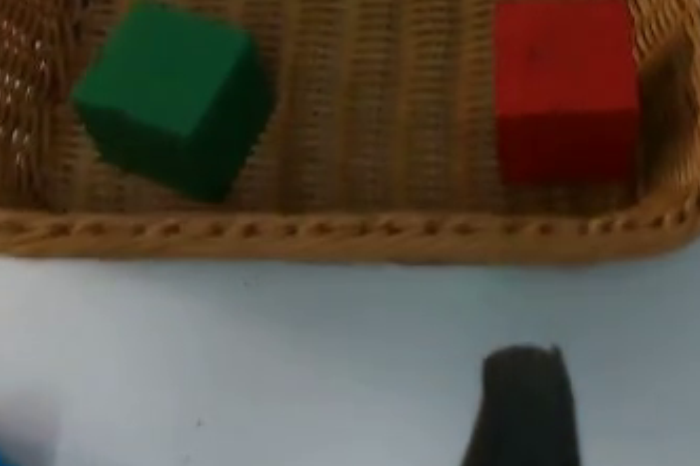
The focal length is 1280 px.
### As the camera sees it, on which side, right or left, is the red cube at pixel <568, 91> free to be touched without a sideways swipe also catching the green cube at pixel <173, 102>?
right

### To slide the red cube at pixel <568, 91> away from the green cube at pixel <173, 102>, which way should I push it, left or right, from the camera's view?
right

